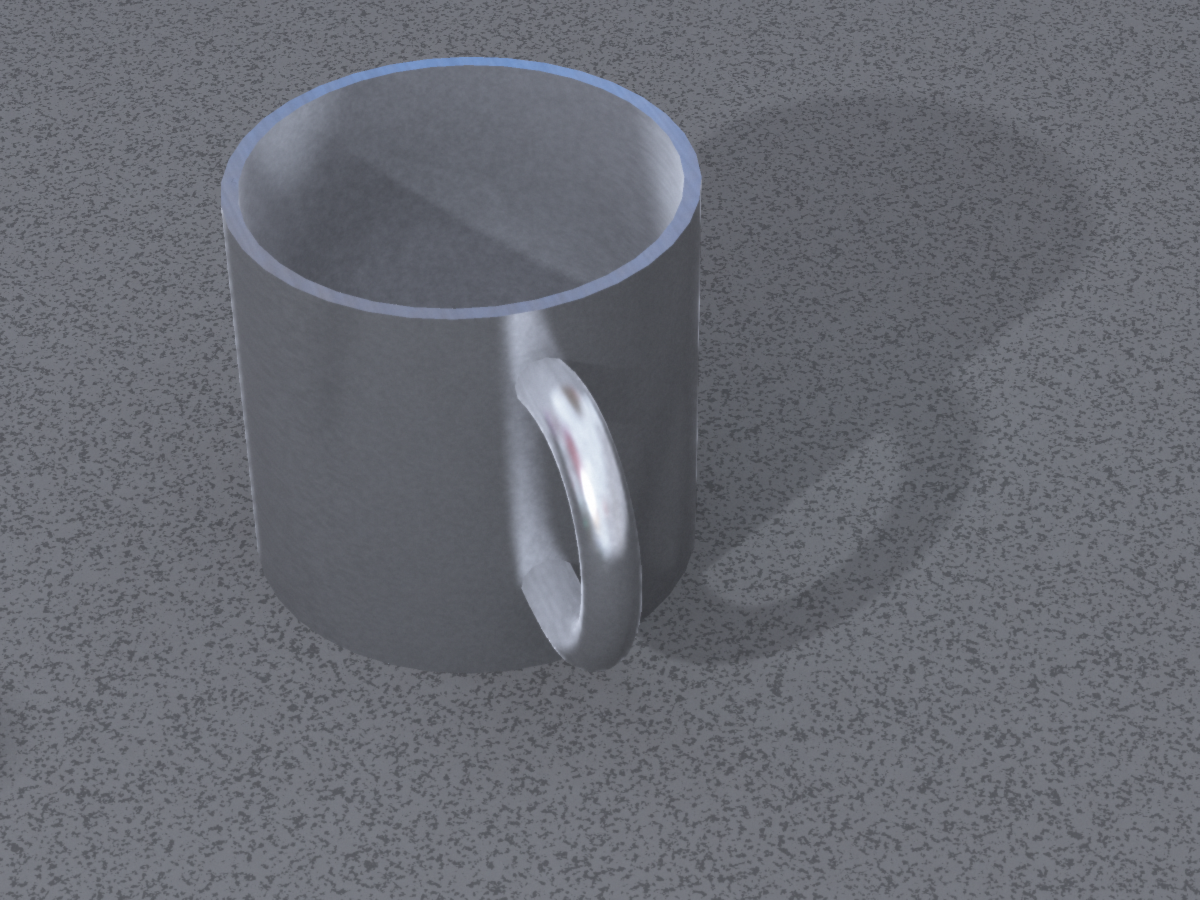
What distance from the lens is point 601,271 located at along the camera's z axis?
55.5 cm

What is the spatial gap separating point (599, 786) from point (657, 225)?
0.105 meters

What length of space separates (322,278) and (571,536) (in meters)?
0.080

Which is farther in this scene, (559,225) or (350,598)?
(559,225)

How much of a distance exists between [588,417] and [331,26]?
0.863ft

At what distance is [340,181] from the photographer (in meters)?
0.542

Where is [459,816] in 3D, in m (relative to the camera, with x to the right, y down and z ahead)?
(-0.024, 0.062, 0.493)

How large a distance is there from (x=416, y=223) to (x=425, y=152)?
0.052 feet

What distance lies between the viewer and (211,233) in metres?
0.633

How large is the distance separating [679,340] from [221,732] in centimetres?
10.6

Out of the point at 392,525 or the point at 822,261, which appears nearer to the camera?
the point at 392,525

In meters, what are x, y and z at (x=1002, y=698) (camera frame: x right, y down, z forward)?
(0.071, 0.044, 0.515)

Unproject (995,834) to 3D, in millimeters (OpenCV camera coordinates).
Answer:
(67, 65, 489)

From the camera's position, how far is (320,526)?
0.511m

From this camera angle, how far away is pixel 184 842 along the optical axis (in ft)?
1.604

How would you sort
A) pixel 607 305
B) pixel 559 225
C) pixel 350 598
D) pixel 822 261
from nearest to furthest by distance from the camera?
pixel 607 305 < pixel 350 598 < pixel 559 225 < pixel 822 261

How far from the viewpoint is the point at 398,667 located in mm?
523

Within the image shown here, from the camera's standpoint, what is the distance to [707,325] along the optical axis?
1.984 ft

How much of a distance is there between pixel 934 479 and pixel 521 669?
0.096 m

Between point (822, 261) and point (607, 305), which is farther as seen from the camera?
point (822, 261)

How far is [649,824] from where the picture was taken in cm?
49.1

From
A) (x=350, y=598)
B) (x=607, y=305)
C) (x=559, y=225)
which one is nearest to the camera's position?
(x=607, y=305)

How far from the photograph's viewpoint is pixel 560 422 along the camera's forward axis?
46.8cm
